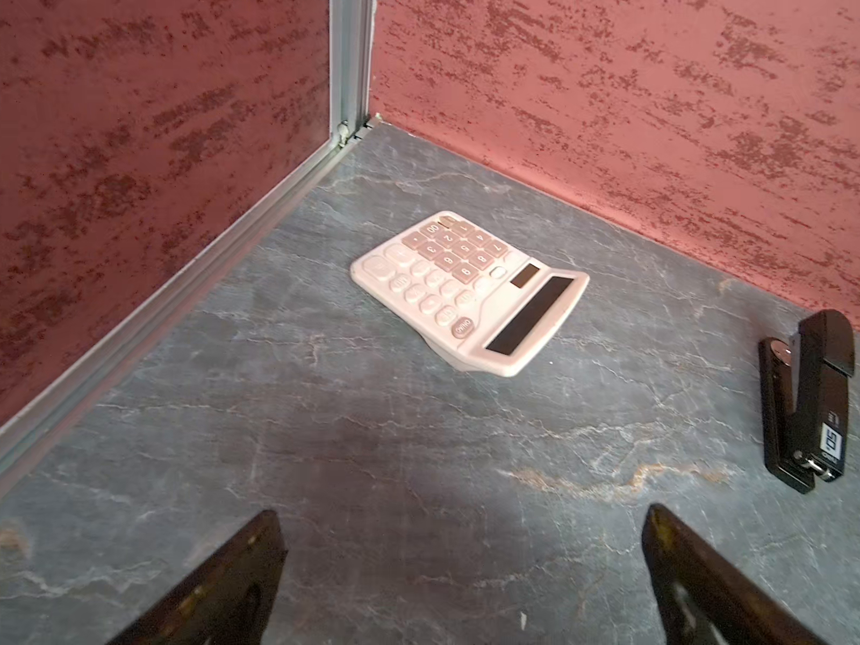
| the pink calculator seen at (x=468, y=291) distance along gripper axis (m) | 0.178 |
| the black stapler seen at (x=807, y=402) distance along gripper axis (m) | 0.158 |
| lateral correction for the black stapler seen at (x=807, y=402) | right |
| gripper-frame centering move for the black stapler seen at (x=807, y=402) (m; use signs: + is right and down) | [0.264, 0.089] |
